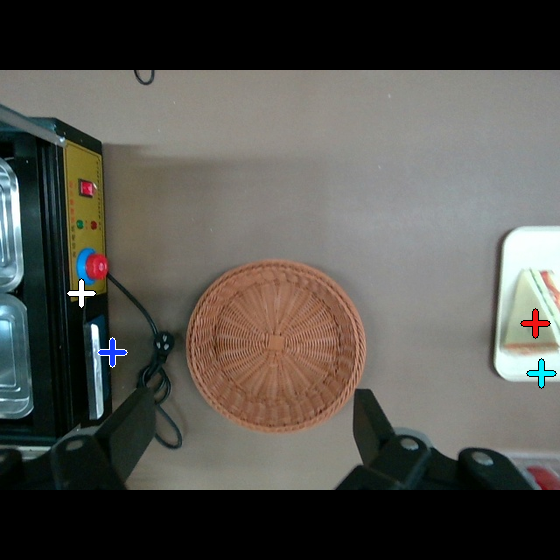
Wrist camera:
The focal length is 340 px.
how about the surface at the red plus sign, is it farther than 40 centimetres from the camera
yes
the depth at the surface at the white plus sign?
It's roughly 51.4 centimetres from the lens.
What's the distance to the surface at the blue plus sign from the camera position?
62.0 centimetres, roughly.
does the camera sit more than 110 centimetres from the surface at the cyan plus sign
no
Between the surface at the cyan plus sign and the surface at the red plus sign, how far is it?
Looks like 9.2 centimetres.
